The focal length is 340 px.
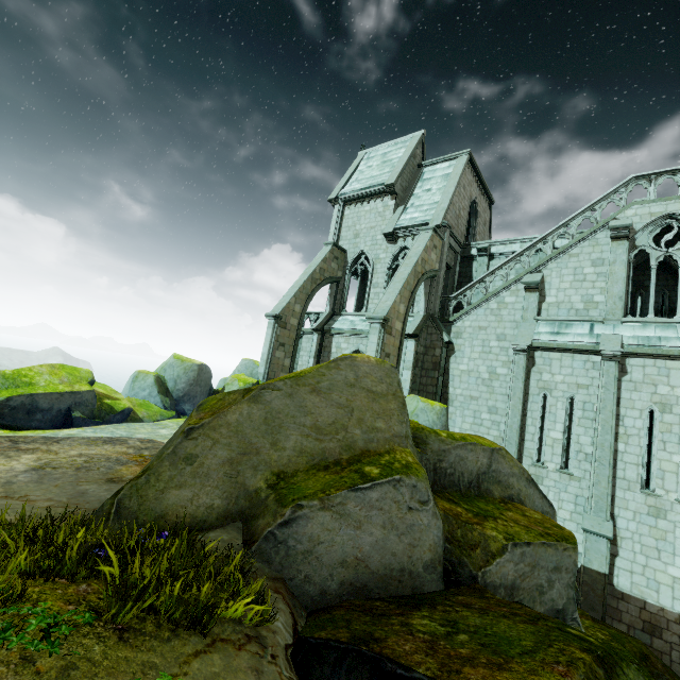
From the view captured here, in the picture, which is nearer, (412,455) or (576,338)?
(412,455)

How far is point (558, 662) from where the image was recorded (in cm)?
278

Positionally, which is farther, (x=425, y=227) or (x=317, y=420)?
(x=425, y=227)

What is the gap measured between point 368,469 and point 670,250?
54.0ft

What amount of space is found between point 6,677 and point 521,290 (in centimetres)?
1910

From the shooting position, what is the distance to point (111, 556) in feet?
9.80

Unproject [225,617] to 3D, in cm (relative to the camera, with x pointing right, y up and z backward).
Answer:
(-103, -251, -307)

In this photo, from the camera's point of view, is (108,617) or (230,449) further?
(230,449)

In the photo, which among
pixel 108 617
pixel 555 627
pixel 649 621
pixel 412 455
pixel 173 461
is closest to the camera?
pixel 108 617

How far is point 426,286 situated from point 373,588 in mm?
16372

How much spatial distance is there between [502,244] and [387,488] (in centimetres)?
1930

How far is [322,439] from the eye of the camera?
6031 mm

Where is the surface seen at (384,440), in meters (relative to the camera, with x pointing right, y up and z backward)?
(0.82, -1.87, -6.33)

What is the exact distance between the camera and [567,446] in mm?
14586

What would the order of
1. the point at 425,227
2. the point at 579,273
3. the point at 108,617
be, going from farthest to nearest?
the point at 425,227, the point at 579,273, the point at 108,617

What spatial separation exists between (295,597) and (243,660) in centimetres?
159

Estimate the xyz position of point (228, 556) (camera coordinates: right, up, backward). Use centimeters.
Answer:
(-127, -248, -390)

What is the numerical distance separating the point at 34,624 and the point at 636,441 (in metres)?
16.7

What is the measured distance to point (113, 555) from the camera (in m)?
3.04

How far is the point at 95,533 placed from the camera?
3.92 metres

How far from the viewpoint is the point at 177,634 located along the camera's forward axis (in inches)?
108

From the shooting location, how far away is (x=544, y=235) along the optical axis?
16.6 meters

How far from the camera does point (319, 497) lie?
15.6 feet
